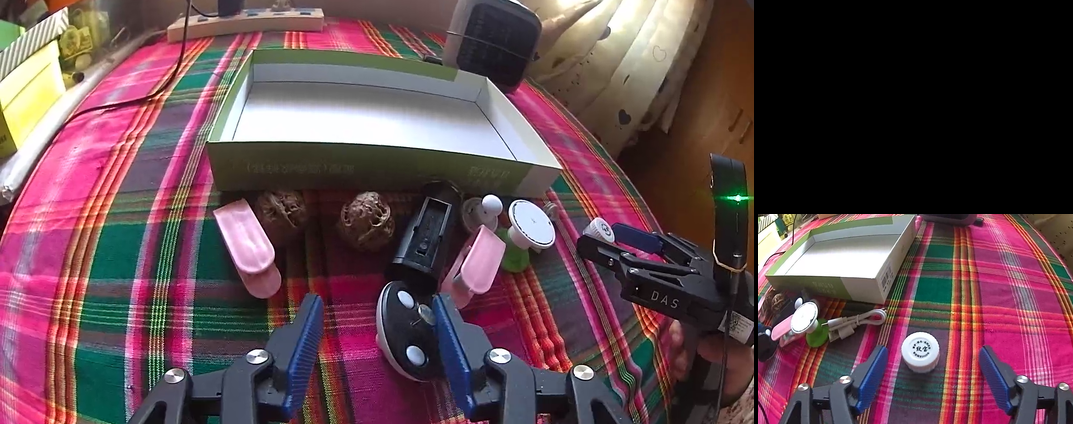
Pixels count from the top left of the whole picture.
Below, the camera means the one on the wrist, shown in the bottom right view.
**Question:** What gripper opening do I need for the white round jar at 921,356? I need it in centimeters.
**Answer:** 2.6 centimeters.

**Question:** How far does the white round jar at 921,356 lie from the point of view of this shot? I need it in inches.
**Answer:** 4.1 inches.

